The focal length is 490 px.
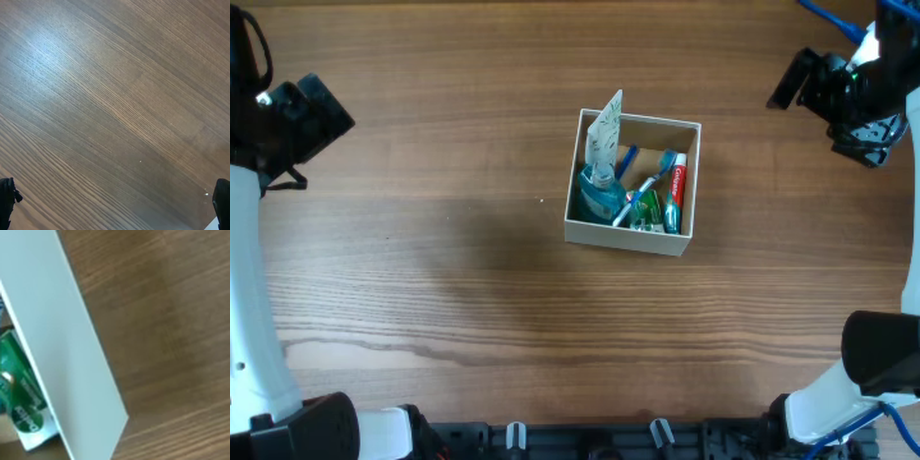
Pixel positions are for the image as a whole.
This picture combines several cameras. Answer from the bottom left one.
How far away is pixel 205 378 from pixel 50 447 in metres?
0.134

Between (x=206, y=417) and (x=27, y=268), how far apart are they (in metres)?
0.179

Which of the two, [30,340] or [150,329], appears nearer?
[30,340]

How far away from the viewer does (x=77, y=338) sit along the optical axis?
33.9cm

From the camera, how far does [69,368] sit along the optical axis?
1.041ft

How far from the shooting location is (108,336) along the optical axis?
0.374 m

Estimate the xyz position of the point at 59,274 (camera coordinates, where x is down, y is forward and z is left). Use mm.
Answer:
(-50, 339, 39)

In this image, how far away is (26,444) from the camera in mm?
391

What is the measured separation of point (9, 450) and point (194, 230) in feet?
0.780

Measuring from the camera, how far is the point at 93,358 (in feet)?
1.181

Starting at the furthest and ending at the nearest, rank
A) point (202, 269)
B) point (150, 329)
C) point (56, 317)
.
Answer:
point (150, 329)
point (202, 269)
point (56, 317)

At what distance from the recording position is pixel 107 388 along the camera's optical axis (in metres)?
0.368

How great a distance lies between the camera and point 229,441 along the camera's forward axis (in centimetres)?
38.1

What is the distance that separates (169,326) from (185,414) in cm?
7.1

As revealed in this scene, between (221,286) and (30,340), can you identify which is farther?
(221,286)

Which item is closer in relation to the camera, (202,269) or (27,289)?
(27,289)

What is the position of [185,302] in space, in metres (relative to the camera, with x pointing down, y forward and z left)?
(-0.031, 0.350, -0.051)

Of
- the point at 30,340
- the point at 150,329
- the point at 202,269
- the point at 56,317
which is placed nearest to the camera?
the point at 30,340

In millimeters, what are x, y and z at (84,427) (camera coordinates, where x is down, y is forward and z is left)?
(52, 319, 19)

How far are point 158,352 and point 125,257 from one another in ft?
0.247

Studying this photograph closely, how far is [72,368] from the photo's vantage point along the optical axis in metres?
0.322

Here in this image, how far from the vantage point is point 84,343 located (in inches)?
13.86

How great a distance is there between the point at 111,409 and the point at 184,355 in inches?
2.62
